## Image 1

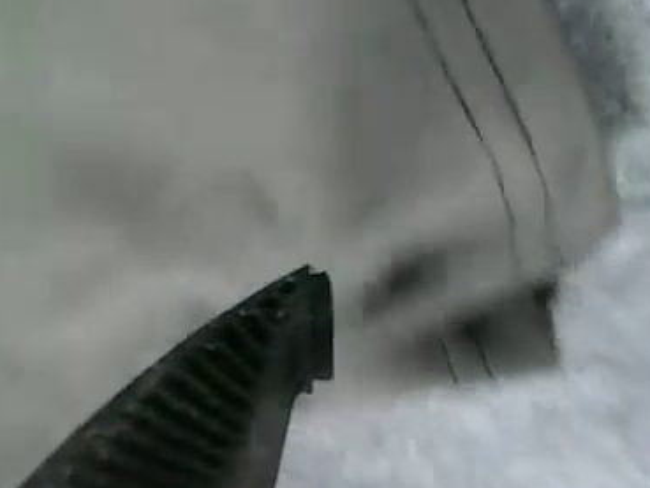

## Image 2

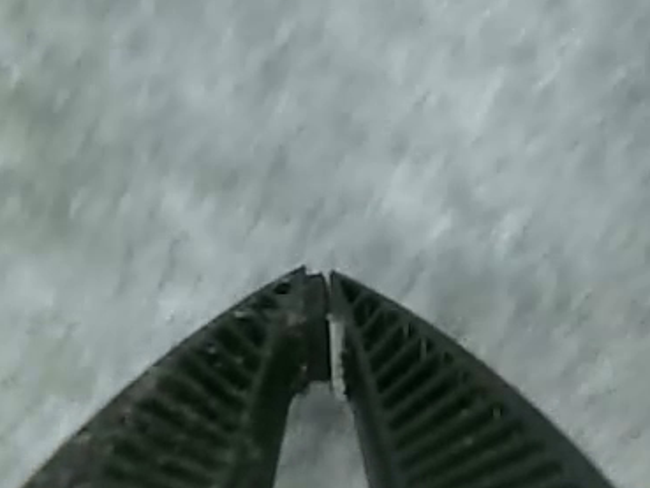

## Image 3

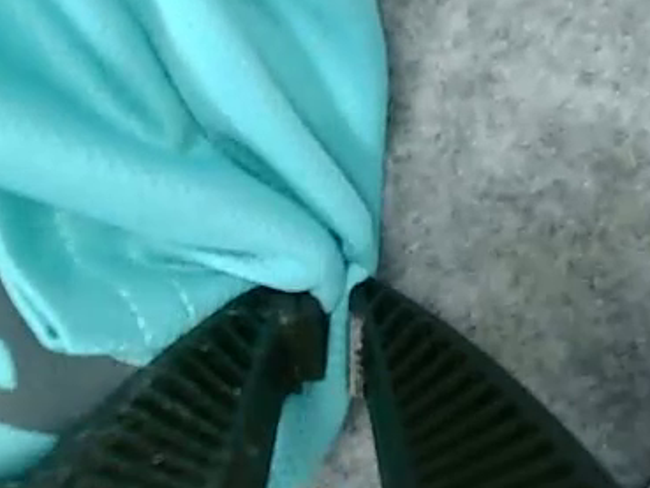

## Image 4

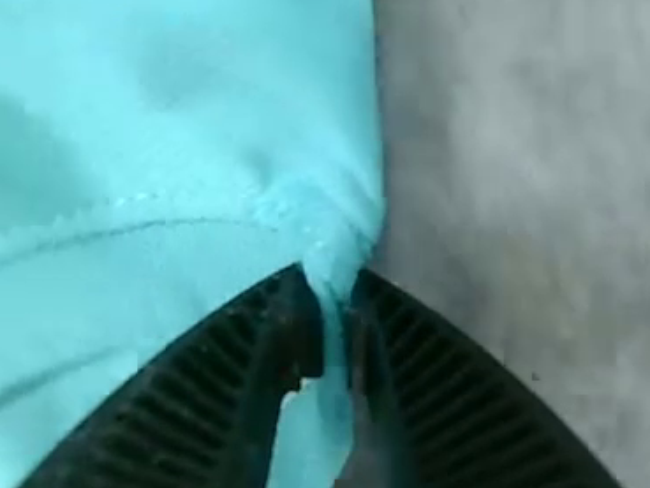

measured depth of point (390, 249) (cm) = 14
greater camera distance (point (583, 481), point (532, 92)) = point (532, 92)
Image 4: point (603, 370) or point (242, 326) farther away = point (603, 370)
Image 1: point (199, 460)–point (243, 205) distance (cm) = 8
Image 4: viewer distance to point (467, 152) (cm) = 13
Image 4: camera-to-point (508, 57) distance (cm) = 12
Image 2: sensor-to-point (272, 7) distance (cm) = 13
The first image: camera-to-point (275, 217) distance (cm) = 16
